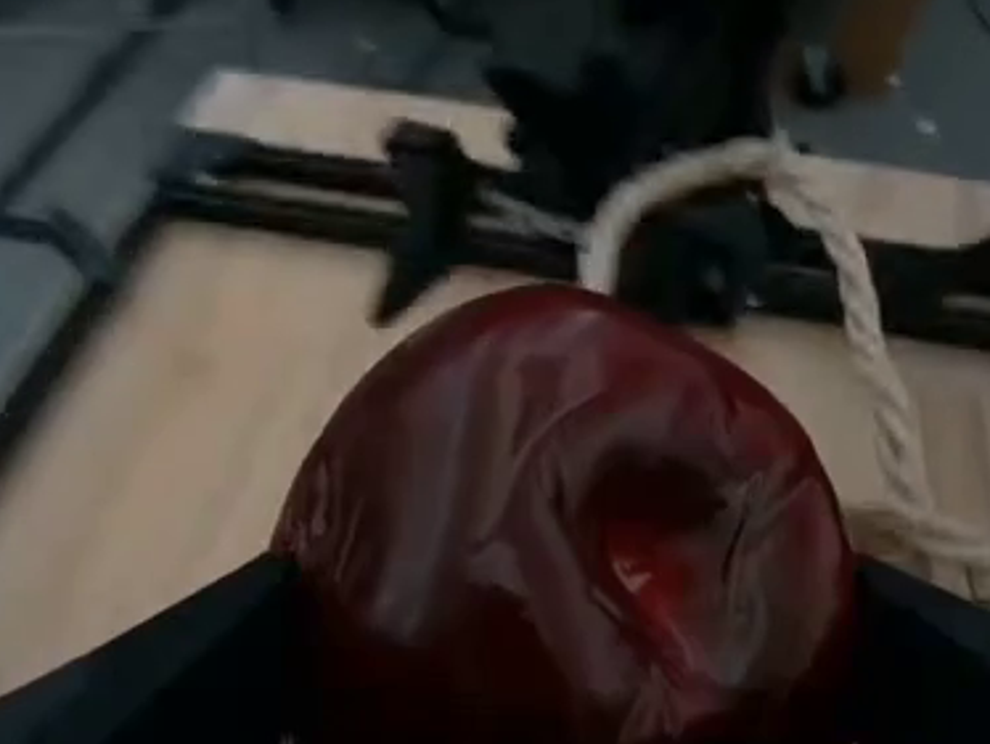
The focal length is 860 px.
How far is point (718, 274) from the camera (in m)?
0.356
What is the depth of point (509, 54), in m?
0.354
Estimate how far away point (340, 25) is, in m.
2.372
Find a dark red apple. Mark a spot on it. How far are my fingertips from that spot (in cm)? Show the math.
Where the fingertips would meet: at (578, 603), depth ≈ 11.0 cm
Dark red apple: at (573, 578), depth ≈ 8.3 cm
Forward = object depth − fingertip depth = 8.3 − 11.0 = -2.7 cm
Right of the fingertips ≈ -0.3 cm
Down from the fingertips ≈ -0.7 cm
Distance = √(forward² + right² + down²) = √((-2.7)² + (-0.3)² + (-0.7)²) = 2.8 cm
